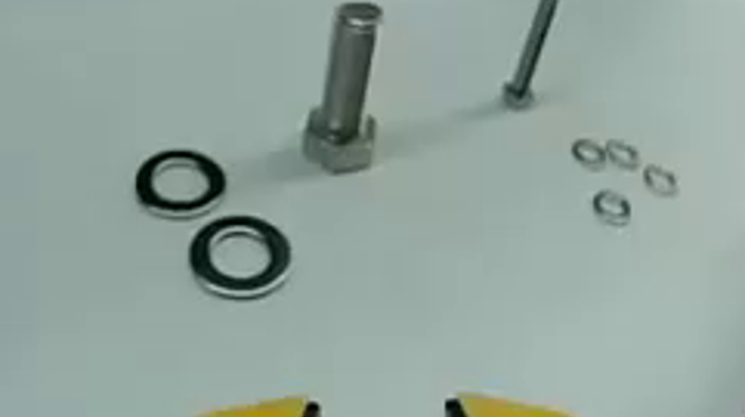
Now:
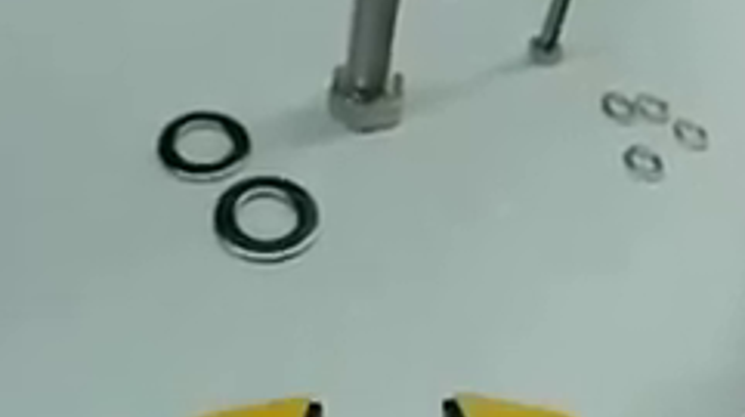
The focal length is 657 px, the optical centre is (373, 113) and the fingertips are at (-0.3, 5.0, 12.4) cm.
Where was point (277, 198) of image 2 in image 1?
[251, 237]
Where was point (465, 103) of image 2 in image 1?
[438, 146]
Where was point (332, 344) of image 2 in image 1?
[308, 371]
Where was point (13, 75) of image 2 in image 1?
out of view
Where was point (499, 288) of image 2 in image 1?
[470, 326]
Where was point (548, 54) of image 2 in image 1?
[520, 99]
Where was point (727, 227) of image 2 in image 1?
[695, 267]
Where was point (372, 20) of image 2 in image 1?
[347, 64]
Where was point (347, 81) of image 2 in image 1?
[322, 124]
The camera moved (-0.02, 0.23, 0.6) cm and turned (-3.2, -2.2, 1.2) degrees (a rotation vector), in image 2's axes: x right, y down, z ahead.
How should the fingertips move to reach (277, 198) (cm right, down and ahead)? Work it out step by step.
Same point in image 1: (251, 237)
Lens distortion: small
Corrected for the turn = (251, 237) rotated by (3.2, 2.2, -1.2) degrees = (280, 201)
Parallax in x = 280 - 277 = 3 px, too small to triangulate
Depth by eye ≈ 23.4 cm
Right of the camera = (x - centre x) × depth / focal length = (277 - 373) × 23.4 / 657 = -3.4 cm
Down from the camera = (y - centre y) × depth / focal length = (198 - 113) × 23.4 / 657 = 3.0 cm
From the fingertips = (right, down, depth) - fingertips = (-3.4, 3.0, 23.4) - (-0.3, 5.0, 12.4) = (-3.1, -2.0, 11.0) cm
Between the fingers? no
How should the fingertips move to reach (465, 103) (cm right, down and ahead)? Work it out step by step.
Same point in image 1: (438, 146)
Lens distortion: small
Corrected for the turn = (438, 146) rotated by (3.2, 2.2, -1.2) degrees = (464, 108)
Parallax in y = 108 - 103 = 5 px, too small to triangulate
Depth by eye ≈ 28.8 cm
Right of the camera = (x - centre x) × depth / focal length = (465 - 373) × 28.8 / 657 = 4.0 cm
Down from the camera = (y - centre y) × depth / focal length = (103 - 113) × 28.8 / 657 = -0.4 cm
From the fingertips = (right, down, depth) - fingertips = (4.0, -0.4, 28.8) - (-0.3, 5.0, 12.4) = (4.3, -5.4, 16.4) cm
Between the fingers? no
